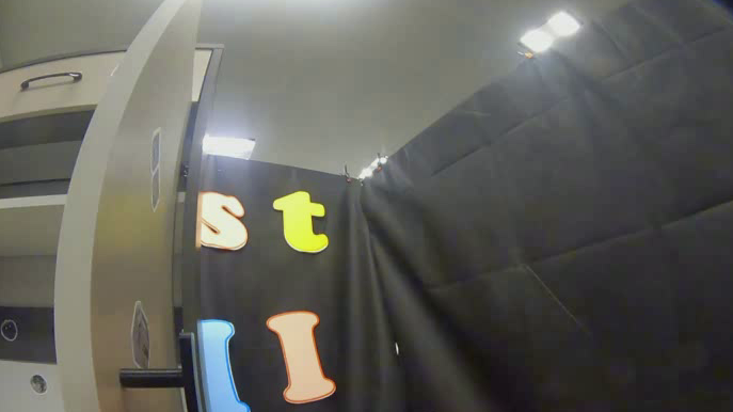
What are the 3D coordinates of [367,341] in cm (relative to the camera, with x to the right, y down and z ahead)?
(0.9, 47.1, 98.1)

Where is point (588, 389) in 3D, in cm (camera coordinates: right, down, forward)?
(48.5, 39.0, 50.8)

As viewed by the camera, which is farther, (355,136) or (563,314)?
(355,136)

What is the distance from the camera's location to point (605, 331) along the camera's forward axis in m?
0.521

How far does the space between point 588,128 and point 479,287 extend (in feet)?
1.711

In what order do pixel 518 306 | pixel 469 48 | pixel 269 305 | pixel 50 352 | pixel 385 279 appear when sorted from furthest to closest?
pixel 469 48 → pixel 385 279 → pixel 269 305 → pixel 518 306 → pixel 50 352

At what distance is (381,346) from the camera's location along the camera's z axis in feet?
3.182

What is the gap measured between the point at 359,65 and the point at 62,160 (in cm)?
152.7

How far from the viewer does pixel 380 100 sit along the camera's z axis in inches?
70.28

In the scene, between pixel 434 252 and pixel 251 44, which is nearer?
pixel 434 252

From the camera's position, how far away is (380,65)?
67.62 inches

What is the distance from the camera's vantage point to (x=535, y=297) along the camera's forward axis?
67.9 cm

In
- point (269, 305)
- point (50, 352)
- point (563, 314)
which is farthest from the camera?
point (269, 305)

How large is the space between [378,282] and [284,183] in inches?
19.75

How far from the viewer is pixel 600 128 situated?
2.045 ft

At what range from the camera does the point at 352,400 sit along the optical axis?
0.847 m

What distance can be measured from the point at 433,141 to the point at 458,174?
0.558ft

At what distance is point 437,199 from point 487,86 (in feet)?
1.357

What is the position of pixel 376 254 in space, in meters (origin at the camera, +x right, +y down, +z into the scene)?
(0.033, 0.186, 1.147)

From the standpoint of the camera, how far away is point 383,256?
1.122 m

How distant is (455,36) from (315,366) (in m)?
1.847

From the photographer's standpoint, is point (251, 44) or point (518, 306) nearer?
point (518, 306)

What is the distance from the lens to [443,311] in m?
0.880
